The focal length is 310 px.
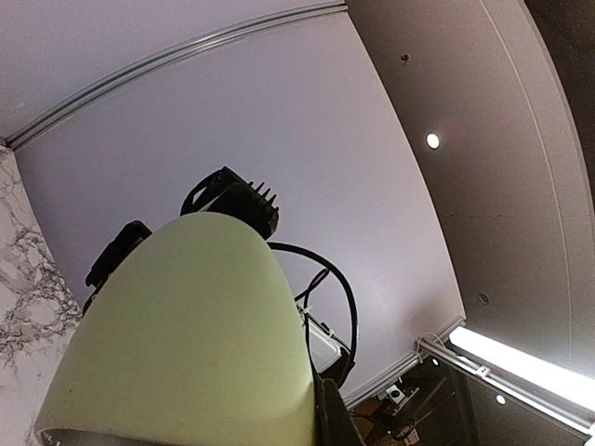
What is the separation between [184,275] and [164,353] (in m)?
0.03

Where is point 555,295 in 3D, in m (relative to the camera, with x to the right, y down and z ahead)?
(1.769, 0.457, 1.680)

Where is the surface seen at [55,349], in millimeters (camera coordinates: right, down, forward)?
(-427, 207, 398)

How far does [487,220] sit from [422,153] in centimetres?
74.4

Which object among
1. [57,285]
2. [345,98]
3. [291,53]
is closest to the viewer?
[57,285]

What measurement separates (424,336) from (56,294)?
3.240 feet

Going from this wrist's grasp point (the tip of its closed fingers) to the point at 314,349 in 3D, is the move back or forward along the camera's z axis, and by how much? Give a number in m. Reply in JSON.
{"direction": "forward", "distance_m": 0.321}

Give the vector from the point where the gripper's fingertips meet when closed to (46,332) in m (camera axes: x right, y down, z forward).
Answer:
(-0.446, 0.125, 0.307)

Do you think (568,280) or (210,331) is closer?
(210,331)

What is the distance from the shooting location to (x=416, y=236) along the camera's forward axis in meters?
0.86

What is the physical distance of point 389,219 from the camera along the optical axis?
0.82m

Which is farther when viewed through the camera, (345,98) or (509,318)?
(509,318)

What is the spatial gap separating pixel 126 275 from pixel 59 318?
0.57 meters

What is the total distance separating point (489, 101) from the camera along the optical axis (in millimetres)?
1552

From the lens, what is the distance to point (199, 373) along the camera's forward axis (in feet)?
0.20

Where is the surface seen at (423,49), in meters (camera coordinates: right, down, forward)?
(0.811, -1.213, 1.775)

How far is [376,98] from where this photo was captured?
2.593ft

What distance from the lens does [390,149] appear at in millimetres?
812

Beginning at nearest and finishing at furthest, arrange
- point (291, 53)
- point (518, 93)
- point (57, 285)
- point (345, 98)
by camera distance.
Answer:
point (57, 285) → point (291, 53) → point (345, 98) → point (518, 93)

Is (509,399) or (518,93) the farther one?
(518,93)

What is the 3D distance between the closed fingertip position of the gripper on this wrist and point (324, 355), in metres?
0.35

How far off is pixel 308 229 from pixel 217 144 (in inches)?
11.55

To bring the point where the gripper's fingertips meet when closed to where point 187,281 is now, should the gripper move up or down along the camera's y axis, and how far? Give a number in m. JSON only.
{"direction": "up", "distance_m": 0.039}

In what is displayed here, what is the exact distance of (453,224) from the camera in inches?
95.25

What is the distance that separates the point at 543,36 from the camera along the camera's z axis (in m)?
1.07

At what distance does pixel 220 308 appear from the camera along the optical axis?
0.08 metres

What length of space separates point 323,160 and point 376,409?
771 mm
